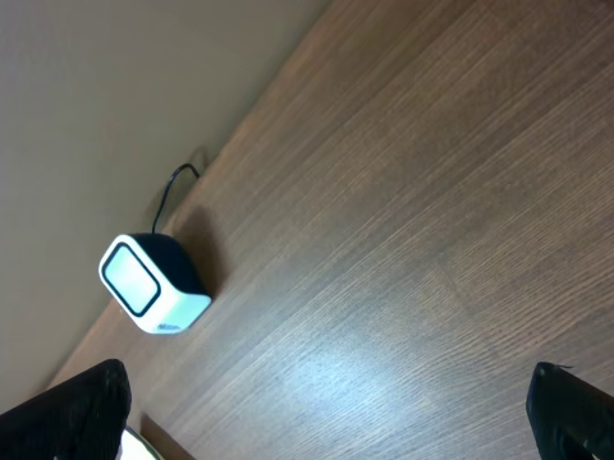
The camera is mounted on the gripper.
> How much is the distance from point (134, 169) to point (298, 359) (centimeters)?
29.9 cm
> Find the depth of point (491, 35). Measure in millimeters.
336 mm
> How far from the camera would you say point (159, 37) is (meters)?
0.399 m
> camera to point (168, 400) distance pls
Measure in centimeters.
59.0 cm
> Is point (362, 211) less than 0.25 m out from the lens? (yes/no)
no
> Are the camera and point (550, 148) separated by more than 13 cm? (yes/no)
yes
